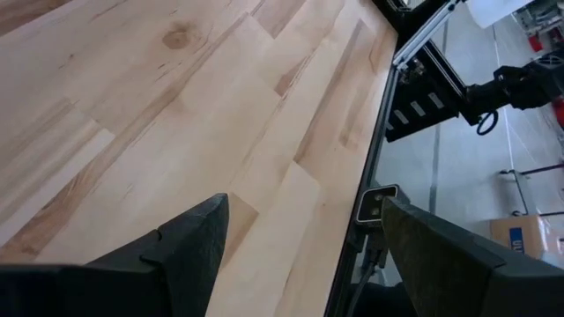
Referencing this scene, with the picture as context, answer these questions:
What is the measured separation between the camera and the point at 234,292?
21.7 centimetres

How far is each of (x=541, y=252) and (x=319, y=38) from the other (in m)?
2.980

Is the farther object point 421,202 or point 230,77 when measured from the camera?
point 421,202

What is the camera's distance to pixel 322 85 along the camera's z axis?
366 mm

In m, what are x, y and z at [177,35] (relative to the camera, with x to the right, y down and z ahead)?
(-0.096, -0.114, 0.257)

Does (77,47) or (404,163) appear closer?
(77,47)

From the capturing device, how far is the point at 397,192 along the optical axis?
0.291 m

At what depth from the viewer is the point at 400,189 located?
11.65 inches

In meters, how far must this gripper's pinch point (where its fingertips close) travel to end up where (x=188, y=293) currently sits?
0.052

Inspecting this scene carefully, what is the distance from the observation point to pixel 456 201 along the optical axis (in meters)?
2.483

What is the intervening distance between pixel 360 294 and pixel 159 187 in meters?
0.208

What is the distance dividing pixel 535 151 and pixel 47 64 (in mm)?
5870

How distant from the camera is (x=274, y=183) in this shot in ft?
0.889

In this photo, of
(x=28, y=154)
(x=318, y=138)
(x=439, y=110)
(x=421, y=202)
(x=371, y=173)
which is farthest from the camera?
(x=421, y=202)

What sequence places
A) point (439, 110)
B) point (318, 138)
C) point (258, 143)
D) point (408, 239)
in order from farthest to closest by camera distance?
point (439, 110), point (318, 138), point (258, 143), point (408, 239)

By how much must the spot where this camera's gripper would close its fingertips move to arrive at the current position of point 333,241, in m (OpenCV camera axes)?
(0.041, 0.064, 0.184)

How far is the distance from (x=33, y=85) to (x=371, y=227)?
29.8 cm

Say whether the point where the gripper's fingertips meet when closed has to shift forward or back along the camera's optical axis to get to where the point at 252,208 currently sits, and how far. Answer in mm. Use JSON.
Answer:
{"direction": "forward", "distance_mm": 139}

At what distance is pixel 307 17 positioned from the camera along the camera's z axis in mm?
395

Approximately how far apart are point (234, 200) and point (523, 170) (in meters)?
4.947

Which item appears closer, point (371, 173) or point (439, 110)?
point (371, 173)

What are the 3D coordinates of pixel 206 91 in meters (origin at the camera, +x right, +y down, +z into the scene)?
(-0.070, -0.063, 0.258)

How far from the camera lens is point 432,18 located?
0.506 m

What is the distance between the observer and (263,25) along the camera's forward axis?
0.334m

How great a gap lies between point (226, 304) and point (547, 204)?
4964 millimetres

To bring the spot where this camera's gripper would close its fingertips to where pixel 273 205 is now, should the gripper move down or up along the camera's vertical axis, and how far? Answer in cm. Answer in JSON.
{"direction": "down", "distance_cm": 2.2}

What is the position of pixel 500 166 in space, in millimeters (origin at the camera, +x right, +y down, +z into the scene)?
(2647, 74, 3455)
